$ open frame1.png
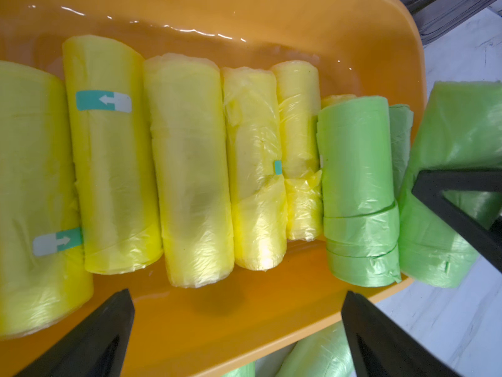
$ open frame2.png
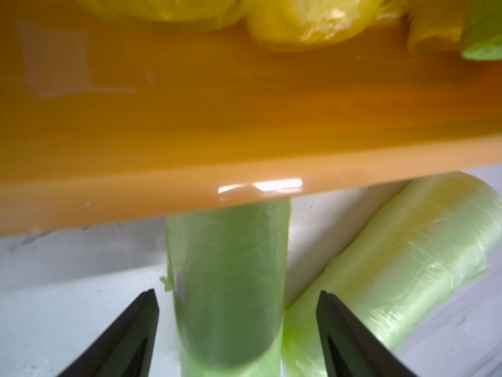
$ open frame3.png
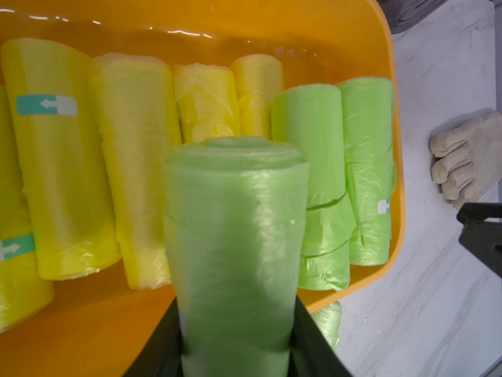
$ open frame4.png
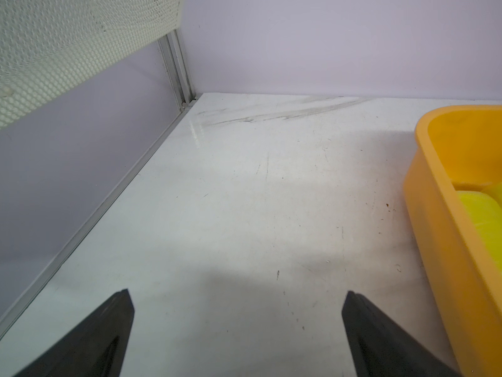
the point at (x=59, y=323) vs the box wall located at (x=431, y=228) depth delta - 2.7 centimetres
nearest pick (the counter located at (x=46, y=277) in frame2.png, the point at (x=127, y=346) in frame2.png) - the point at (x=127, y=346) in frame2.png
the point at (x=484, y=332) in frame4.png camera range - 9.9 centimetres
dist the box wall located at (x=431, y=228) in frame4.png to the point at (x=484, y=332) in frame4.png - 5.9 centimetres
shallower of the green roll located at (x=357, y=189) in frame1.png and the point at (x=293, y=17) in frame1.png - the green roll located at (x=357, y=189) in frame1.png
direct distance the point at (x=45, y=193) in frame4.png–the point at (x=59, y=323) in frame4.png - 12.2 centimetres
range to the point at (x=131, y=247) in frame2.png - 10.5 centimetres
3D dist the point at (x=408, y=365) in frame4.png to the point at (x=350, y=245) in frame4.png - 13.0 centimetres
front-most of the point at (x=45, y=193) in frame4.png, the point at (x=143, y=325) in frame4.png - the point at (x=143, y=325) in frame4.png
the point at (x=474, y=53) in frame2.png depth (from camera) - 7.2 centimetres
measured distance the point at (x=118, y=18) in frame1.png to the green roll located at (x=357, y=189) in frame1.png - 20.9 centimetres
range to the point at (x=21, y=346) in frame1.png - 12.1 centimetres
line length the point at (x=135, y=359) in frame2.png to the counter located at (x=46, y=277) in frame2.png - 6.0 centimetres
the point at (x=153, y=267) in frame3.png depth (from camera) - 13.1 centimetres
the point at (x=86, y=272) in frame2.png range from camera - 10.2 centimetres
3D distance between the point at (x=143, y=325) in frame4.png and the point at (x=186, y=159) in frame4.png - 19.1 centimetres
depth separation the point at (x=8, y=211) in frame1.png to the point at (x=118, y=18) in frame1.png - 5.6 centimetres
